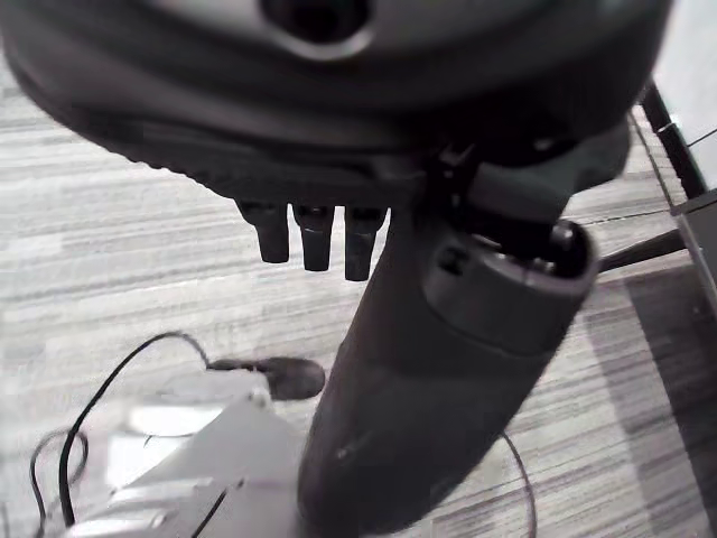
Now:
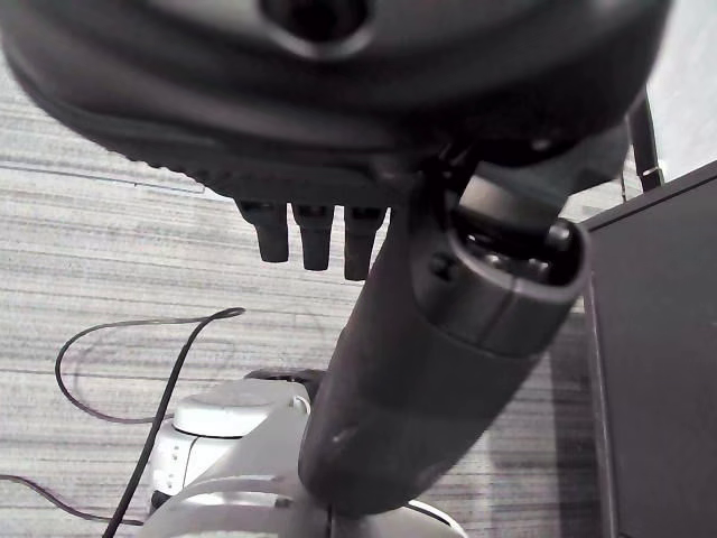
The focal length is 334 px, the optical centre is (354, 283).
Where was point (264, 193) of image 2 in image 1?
on the gripper
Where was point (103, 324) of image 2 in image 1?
out of view
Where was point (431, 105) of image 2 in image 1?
on the gripper
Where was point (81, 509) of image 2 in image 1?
out of view
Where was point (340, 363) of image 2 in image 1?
on the gripper
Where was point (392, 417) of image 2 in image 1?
on the gripper
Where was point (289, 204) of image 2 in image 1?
on the gripper
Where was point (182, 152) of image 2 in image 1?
on the gripper
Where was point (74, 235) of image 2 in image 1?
out of view
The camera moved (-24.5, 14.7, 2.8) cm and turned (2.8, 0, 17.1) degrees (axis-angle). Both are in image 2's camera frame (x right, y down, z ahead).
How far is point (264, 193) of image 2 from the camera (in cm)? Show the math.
In image 1: it moves with the camera, so can't triangulate
Estimated depth ≈ 5.9 cm
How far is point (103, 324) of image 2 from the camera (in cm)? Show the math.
In image 1: out of view, so can't triangulate
Estimated depth ≈ 45.2 cm
